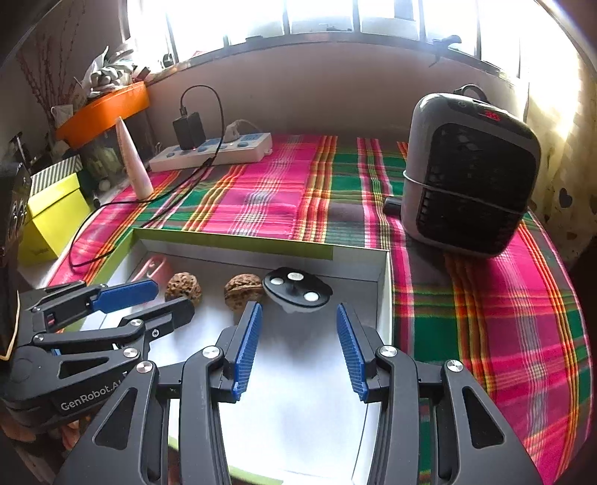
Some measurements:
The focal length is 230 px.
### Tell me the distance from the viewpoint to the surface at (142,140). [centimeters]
Somewhere near 44 cm.

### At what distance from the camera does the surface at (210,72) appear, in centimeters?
Close to 37 cm.

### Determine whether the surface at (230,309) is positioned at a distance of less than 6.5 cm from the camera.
No.

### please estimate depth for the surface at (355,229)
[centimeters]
21 cm, roughly.

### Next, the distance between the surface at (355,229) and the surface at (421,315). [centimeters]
approx 10 cm

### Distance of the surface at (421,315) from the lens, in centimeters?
Close to 14 cm.

